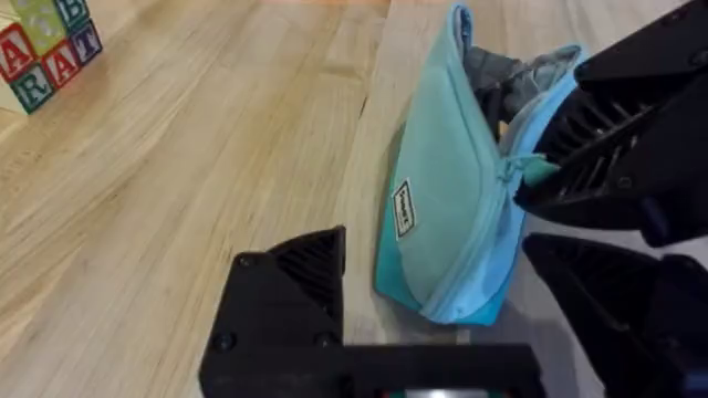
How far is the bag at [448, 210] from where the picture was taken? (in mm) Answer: About 207 millimetres
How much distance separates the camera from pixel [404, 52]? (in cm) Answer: About 39.9 centimetres
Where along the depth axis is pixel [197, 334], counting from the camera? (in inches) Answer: About 8.7 inches
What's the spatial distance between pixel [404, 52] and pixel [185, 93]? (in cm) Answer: About 20.9 centimetres
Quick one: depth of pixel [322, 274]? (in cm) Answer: About 13.9 centimetres
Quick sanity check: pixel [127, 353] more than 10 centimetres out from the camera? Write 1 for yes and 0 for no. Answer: 1
